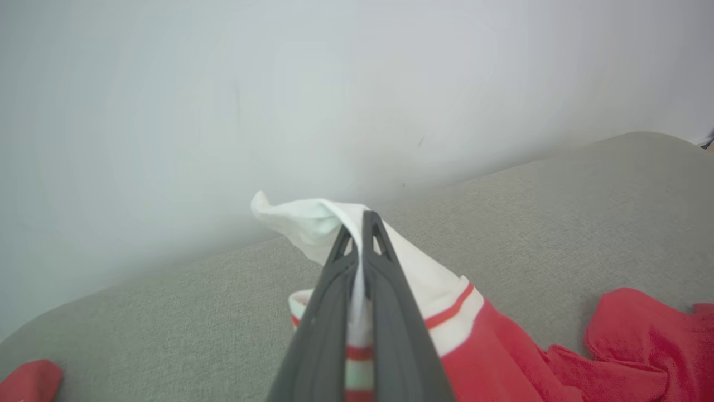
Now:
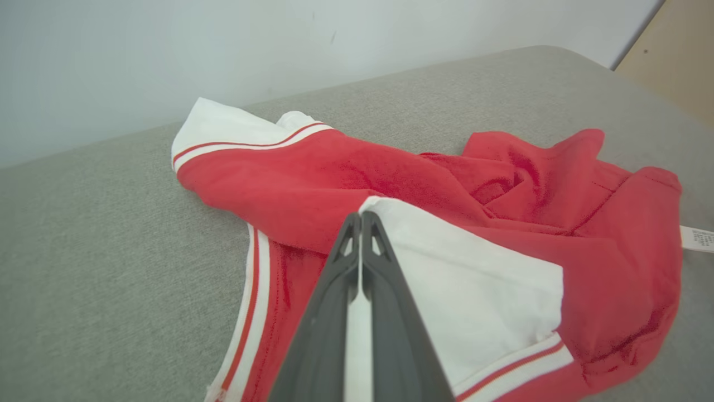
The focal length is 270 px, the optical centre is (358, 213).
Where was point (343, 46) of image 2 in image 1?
[432, 150]
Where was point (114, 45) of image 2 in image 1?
[237, 164]
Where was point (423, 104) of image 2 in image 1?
[528, 233]
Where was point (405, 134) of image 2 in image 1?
[516, 280]
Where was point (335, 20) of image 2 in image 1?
[427, 131]
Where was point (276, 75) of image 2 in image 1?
[368, 179]
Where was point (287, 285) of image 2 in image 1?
out of view
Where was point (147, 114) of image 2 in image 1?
[253, 214]
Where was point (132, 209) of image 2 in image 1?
[254, 364]
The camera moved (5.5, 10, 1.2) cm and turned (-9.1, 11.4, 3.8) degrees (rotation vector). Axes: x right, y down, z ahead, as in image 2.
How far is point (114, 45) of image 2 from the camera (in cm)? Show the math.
Match in image 1: (237, 164)
Lens distortion: too large to triangulate
Estimated depth ≈ 32.6 cm
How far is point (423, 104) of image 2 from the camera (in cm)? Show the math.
Match in image 1: (528, 233)
Lens distortion: small
Without the rotation = (528, 233) rotated by (9.1, -11.4, -3.8) degrees = (460, 181)
Parallax in y = 181 − 104 = 77 px
Pixels from centre = 181 − 213 = -32 px
Depth = (focal length × move down − pixels from centre × move ahead) ÷ parallax = (270 × 10 − (-32) × 1.2) ÷ 77 = (2700 − (-38.4)) ÷ 77 = 2738.4 ÷ 77 = 35.6 cm
